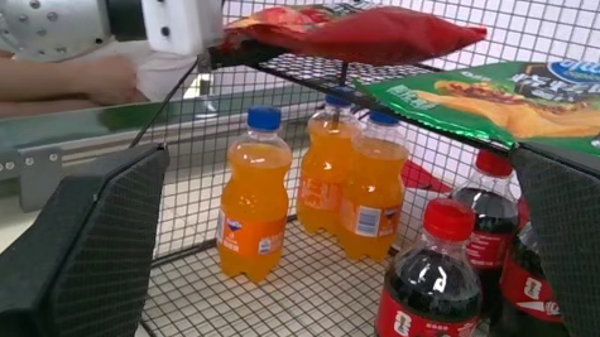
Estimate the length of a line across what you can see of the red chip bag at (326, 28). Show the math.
True span ≈ 18.2 cm
Endpoints: (244, 18), (465, 45)
Span in pixels = √((465 − 244)² + (45 − 18)²) = 223 px
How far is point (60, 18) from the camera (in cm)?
30.1
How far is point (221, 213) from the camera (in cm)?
43.6
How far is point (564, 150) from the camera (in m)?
0.090
